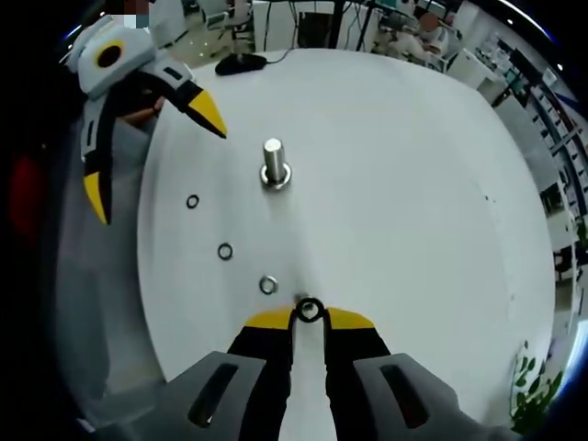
Give the depth of point column 180, row 144 relative to the camera. (Unit: centimeters) Answer in JSON.
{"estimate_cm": 23.9}
Give the depth of point column 179, row 135 relative to the camera. (Unit: centimeters) Answer in JSON.
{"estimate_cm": 24.4}
Give the depth of point column 385, row 258 relative to the camera. (Unit: centimeters) Answer in JSON.
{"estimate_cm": 20.6}
Give the depth of point column 287, row 62 relative to the camera. (Unit: centimeters) Answer in JSON.
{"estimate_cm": 31.9}
